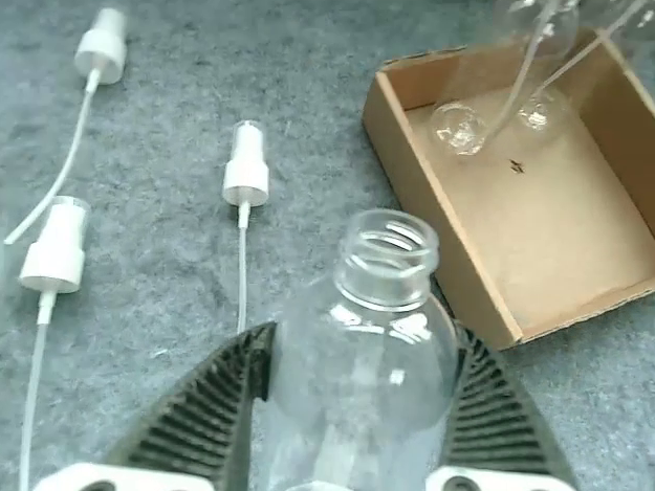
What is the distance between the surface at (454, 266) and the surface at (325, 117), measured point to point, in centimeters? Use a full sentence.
The direct distance between the surface at (454, 266) and the surface at (325, 117) works out to 11.9 cm.
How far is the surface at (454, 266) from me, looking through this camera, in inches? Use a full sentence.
In camera coordinates, the surface at (454, 266) has a depth of 8.9 in.
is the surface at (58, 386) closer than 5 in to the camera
no
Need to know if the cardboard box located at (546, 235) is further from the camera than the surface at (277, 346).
yes
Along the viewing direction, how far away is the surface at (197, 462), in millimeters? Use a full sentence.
The z-distance from the camera to the surface at (197, 462) is 80 mm.
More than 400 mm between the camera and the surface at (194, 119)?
no
